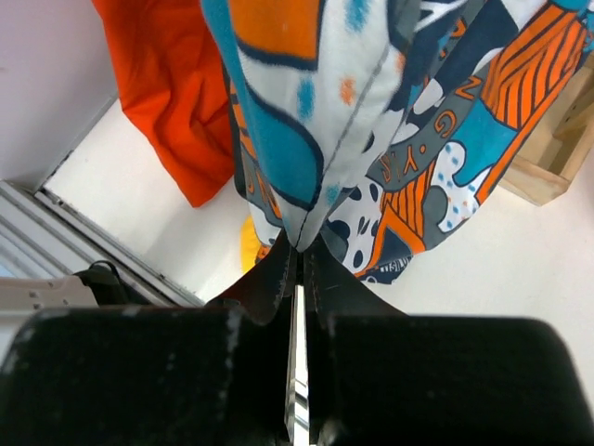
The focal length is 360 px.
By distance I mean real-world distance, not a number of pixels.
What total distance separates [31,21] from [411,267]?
54.2 cm

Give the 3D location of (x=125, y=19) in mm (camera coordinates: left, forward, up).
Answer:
(171, 355, 191)

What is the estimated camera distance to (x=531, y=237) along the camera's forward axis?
18.15 inches

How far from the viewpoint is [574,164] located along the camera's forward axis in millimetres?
423

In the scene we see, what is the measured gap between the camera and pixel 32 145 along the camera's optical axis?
509 mm

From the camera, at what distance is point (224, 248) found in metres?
0.495

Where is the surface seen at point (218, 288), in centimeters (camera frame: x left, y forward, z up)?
(10.9, 47.5, -8.7)

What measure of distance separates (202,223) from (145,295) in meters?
0.118

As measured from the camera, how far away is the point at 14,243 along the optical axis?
0.514 meters

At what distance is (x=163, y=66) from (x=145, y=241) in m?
0.228

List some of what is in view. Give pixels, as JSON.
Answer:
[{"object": "patterned shorts", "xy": [370, 111]}]

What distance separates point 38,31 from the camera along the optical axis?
449 mm

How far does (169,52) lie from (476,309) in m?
0.459

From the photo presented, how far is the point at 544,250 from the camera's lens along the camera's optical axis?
0.454 metres

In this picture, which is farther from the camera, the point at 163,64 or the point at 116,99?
the point at 116,99

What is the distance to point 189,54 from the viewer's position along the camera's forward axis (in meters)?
0.438
